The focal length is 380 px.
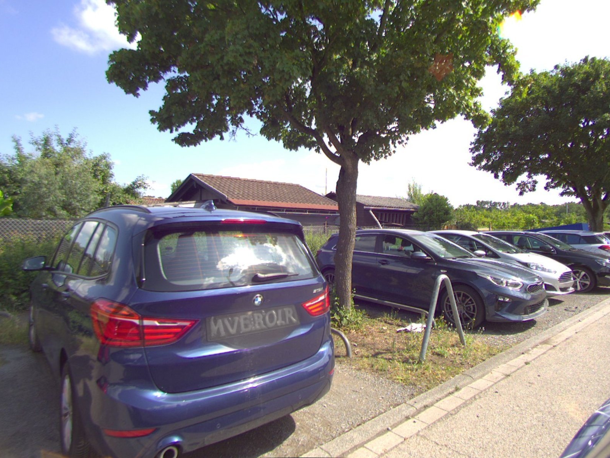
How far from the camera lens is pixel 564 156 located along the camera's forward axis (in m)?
14.8

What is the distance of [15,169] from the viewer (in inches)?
550

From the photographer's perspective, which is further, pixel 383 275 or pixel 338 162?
pixel 383 275

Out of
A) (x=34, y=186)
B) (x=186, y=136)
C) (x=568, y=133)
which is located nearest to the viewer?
(x=186, y=136)

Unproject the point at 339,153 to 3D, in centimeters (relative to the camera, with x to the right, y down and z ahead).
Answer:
(50, -103, 536)

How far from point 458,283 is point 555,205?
44.3 m

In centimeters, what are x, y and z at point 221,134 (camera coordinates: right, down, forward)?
(-129, -141, 584)

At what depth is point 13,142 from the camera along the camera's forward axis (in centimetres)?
1507

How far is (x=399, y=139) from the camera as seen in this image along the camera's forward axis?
563 cm

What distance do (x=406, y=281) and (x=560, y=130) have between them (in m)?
11.5

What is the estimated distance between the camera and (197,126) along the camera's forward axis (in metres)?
4.91

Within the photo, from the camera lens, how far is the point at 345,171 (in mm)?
5607

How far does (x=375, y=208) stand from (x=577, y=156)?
798 cm

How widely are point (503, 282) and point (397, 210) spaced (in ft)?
42.8

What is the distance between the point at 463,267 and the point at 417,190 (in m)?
48.3

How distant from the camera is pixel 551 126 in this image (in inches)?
545

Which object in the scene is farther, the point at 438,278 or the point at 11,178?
the point at 11,178

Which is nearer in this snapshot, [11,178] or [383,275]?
[383,275]

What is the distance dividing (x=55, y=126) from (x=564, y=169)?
2134 centimetres

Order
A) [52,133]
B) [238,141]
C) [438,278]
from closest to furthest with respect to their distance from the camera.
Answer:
[438,278] → [238,141] → [52,133]

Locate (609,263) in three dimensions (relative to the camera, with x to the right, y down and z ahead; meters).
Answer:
(7.14, 0.79, 8.91)

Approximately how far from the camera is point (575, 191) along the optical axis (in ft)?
55.3

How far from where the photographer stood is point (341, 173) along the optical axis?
5.60 metres
